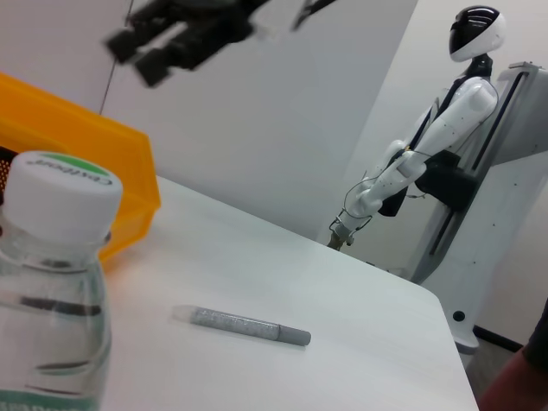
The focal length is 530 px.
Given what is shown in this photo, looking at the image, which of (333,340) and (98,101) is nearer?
(333,340)

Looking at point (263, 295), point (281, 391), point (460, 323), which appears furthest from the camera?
point (460, 323)

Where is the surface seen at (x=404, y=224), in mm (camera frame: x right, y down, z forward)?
(638, 92, 2601)

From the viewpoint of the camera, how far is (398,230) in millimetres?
2612

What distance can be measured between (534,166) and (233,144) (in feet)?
4.829

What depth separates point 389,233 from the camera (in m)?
2.623

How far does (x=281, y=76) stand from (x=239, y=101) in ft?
0.251

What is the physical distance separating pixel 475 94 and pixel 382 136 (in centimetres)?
87.1

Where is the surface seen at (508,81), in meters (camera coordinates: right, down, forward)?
(0.858, -0.455, 1.961)

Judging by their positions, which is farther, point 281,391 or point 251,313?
point 251,313

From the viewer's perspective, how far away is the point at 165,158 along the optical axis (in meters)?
0.879

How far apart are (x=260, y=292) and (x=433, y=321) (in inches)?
10.06

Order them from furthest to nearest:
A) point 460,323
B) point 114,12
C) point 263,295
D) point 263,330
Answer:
point 460,323, point 114,12, point 263,295, point 263,330

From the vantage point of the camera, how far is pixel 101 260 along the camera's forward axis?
44.3 cm

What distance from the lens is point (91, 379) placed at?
0.555 ft

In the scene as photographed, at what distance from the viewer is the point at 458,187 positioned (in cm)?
199.5

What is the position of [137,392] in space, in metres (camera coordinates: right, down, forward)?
(-0.090, 0.124, 0.349)

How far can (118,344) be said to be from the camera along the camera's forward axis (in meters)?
0.390

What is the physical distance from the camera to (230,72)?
827mm

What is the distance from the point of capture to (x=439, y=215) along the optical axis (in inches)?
83.81

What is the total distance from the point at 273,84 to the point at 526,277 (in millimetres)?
2481

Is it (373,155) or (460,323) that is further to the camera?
(373,155)

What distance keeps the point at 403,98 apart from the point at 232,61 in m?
1.923
